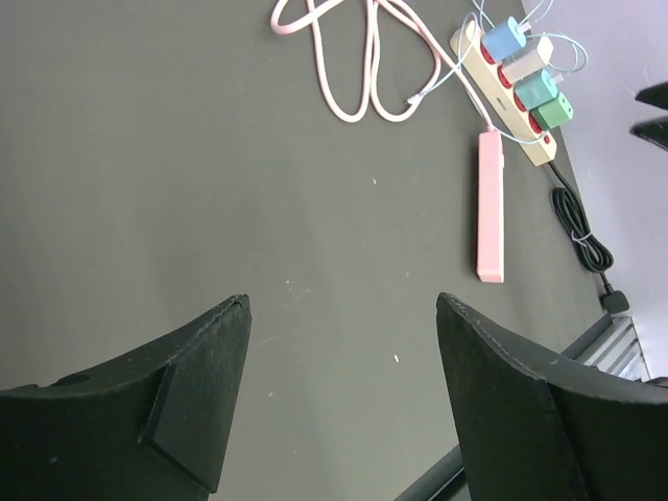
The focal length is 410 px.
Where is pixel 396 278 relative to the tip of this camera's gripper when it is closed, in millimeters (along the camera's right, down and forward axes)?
(59, 9, 281)

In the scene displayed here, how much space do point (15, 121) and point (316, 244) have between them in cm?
23.3

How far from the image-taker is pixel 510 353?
90mm

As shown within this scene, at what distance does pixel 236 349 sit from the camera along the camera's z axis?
0.433ft

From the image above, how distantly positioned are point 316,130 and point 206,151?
0.119m

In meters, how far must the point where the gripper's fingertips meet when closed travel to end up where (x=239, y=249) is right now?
0.199

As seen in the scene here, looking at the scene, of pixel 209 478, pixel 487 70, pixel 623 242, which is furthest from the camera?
pixel 623 242

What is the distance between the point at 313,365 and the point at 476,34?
19.95 inches

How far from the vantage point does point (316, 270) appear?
14.63 inches

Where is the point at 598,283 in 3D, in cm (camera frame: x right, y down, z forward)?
(47.1, 5.8, 73.4)

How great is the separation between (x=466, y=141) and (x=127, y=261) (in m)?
0.452

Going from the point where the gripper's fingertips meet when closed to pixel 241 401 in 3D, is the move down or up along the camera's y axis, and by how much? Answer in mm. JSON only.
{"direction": "down", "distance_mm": 95}

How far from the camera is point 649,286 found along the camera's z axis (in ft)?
2.479

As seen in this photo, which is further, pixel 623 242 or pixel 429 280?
pixel 623 242

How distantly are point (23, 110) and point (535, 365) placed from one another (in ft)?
1.052

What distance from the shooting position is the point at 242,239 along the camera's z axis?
33.3cm

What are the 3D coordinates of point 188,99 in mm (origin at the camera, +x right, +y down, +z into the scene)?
(-121, -122, 326)

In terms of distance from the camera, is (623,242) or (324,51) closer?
(324,51)

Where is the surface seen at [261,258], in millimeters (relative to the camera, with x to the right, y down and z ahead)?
(-65, 6, 340)

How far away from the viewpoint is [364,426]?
14.65 inches

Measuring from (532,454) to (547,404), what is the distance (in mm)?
12

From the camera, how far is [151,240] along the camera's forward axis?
11.45 inches

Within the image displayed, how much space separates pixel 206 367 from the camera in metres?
0.104

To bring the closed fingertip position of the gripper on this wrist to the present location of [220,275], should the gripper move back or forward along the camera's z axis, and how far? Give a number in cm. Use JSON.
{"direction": "forward", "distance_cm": 16.8}

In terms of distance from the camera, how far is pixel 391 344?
0.409m

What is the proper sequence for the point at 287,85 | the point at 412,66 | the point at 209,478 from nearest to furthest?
the point at 209,478 < the point at 287,85 < the point at 412,66
